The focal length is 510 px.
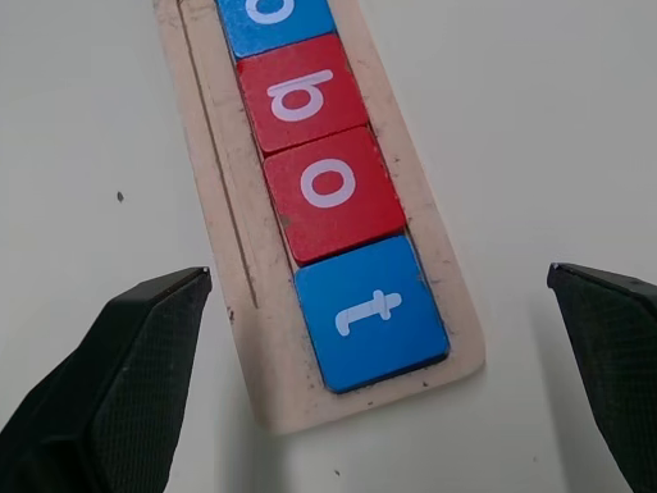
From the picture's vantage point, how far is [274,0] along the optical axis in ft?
0.475

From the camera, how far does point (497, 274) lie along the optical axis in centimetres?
13.2

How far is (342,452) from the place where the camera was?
123mm

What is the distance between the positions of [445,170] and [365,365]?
5.9 centimetres

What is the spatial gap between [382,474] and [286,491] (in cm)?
2.4

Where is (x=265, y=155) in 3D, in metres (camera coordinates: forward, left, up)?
(0.133, 0.017, 0.024)

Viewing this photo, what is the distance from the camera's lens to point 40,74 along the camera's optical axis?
0.157 m

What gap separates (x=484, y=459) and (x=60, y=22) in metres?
0.180

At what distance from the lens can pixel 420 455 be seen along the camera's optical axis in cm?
12.2

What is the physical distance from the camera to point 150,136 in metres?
0.148

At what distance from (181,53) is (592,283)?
125 millimetres

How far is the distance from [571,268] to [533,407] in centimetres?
4.5

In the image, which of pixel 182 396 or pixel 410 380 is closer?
pixel 182 396

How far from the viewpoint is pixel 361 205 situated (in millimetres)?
127

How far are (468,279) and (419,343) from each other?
2.5cm

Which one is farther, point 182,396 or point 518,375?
point 518,375

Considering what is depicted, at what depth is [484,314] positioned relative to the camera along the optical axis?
0.129 metres

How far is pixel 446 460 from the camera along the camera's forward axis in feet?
0.399

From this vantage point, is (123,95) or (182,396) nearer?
(182,396)

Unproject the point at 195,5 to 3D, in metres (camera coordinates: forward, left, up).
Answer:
(0.150, 0.040, 0.073)

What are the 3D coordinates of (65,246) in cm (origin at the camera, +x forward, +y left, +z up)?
(14.3, 7.5, 0.0)
